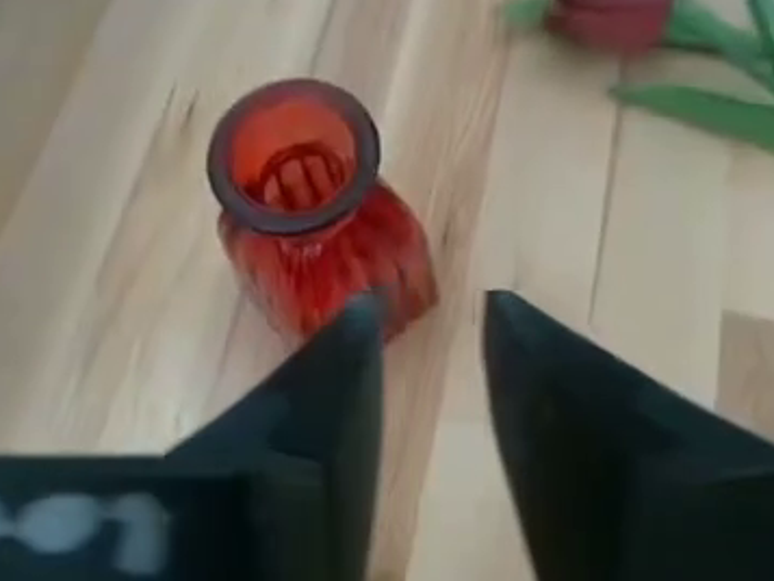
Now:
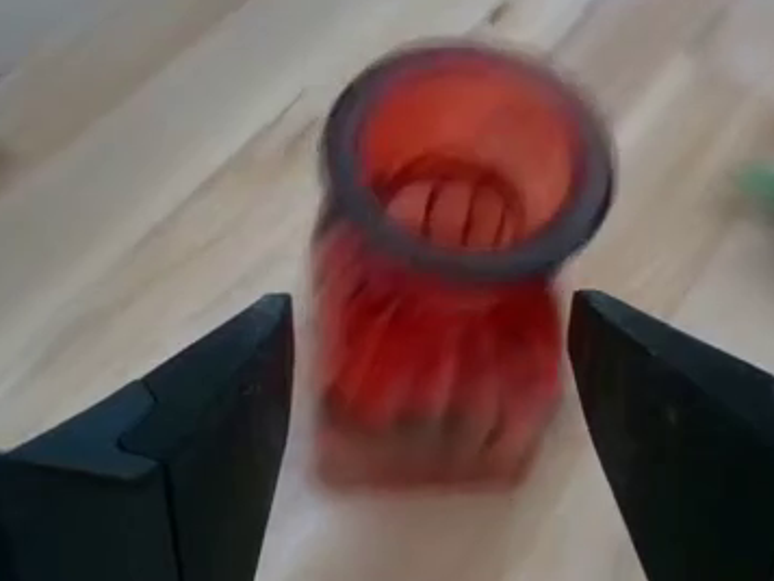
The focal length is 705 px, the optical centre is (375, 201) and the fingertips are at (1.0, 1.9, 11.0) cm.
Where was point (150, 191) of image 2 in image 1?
[96, 213]
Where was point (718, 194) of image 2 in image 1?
[494, 29]
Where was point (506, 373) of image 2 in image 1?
[387, 243]
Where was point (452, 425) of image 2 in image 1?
[377, 291]
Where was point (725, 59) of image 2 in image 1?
out of view
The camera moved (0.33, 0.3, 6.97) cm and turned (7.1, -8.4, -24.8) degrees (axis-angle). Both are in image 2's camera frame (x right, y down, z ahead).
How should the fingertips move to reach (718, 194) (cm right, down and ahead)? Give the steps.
Same point in image 1: (494, 29)
Lens distortion: small
Corrected for the turn = (494, 29) rotated by (-7.1, 8.4, 24.8) degrees = (643, 201)
Shift in x = 643 - 718 = -75 px
Pixels from centre = 643 - 375 = 268 px
Depth = (focal length × move right - pixels from centre × move ahead) / shift = (705 × 0.33 - 268 × 6.97) / (-75) = (232.65 - 1867.96) / (-75) = -1635.31 / (-75) = 21.8 cm
Right of the camera = (x - centre x) × depth / focal length = (718 - 375) × 21.8 / 705 = 10.6 cm
Down from the camera = (y - centre y) × depth / focal length = (194 - 201) × 21.8 / 705 = -0.2 cm
Offset = (right, down, depth) - fingertips = (10.6, -0.2, 21.8) - (1.0, 1.9, 11.0) = (9.6, -2.1, 10.8) cm
Would the fingertips close on that exact spot? no
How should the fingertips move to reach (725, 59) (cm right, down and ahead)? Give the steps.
Same point in image 1: out of view, so can't triangulate
Depth by eye ≈ 24.1 cm
Right of the camera = (x - centre x) × depth / focal length = (725 - 375) × 24.1 / 705 = 12.0 cm
Down from the camera = (y - centre y) × depth / focal length = (59 - 201) × 24.1 / 705 = -4.9 cm
Offset = (right, down, depth) - fingertips = (12.0, -4.9, 24.1) - (1.0, 1.9, 11.0) = (11.0, -6.8, 13.1) cm
Would the fingertips close on that exact spot? no
